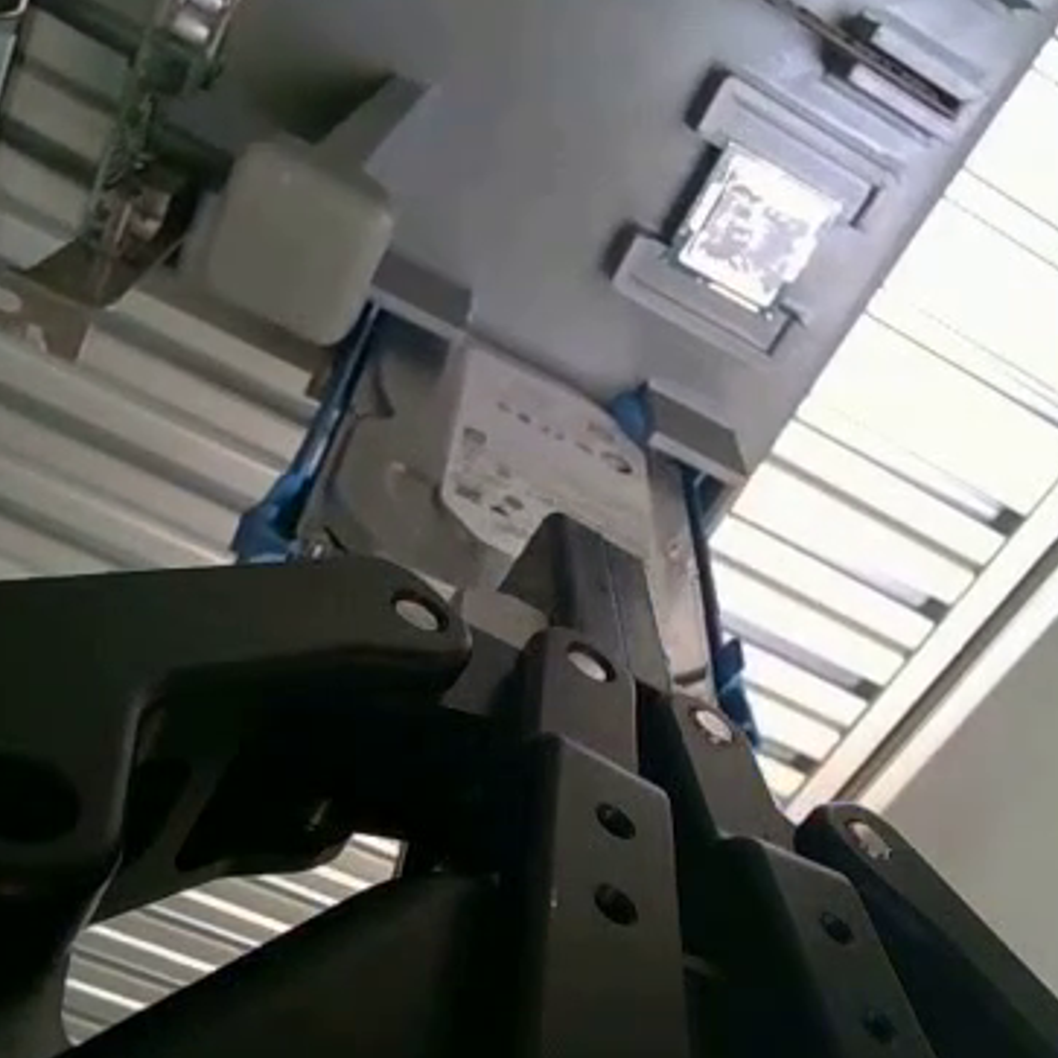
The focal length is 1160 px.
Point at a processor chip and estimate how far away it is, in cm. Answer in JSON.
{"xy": [753, 234], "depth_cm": 32.2}
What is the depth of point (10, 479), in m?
0.386
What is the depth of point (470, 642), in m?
0.116
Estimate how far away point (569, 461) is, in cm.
30.8
